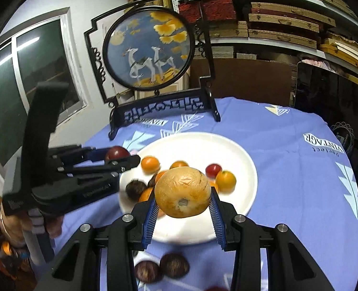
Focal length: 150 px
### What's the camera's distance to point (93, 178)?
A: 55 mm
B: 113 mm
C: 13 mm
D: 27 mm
B

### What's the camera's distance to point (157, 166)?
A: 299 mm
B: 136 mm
A

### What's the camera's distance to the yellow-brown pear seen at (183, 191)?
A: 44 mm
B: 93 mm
B

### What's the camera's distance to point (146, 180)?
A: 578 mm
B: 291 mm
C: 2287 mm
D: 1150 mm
B

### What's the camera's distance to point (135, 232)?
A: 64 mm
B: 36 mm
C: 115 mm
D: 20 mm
A

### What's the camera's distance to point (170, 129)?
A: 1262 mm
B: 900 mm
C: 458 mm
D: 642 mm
C

